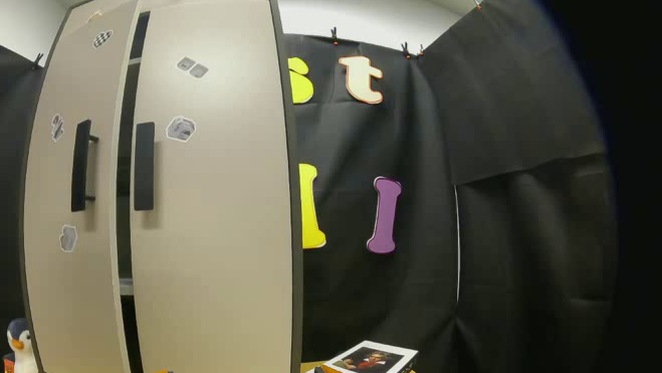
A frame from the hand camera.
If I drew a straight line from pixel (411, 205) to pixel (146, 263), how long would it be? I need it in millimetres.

About 866 mm

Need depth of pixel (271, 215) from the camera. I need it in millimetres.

About 364 mm

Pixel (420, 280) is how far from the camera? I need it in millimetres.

About 974 mm

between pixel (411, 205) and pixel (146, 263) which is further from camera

Pixel (411, 205)

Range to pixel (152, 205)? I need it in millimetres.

About 320 mm

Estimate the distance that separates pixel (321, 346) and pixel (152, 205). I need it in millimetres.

About 776 mm

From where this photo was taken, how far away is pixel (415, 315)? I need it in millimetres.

About 949 mm

